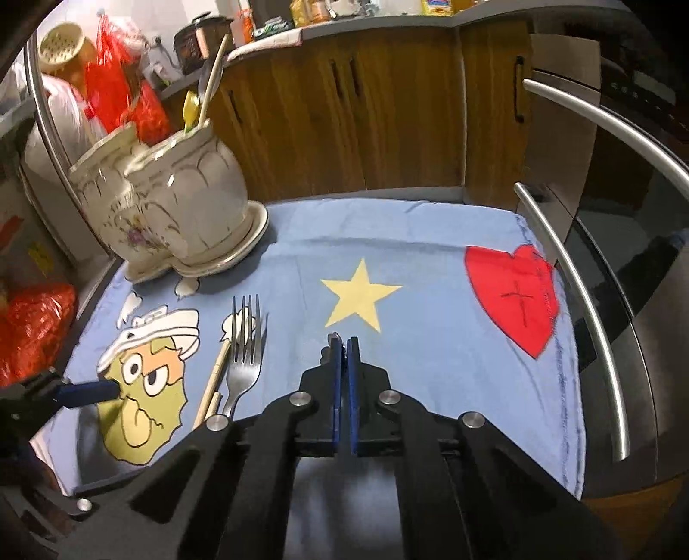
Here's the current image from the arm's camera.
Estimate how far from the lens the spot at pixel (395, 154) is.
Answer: 36.4 in
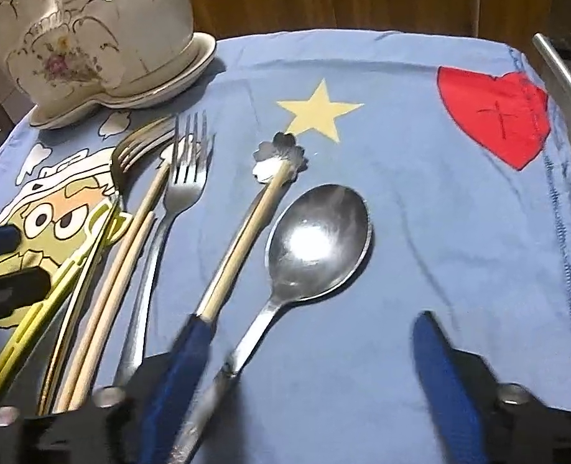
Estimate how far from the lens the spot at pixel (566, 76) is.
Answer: 13.9 in
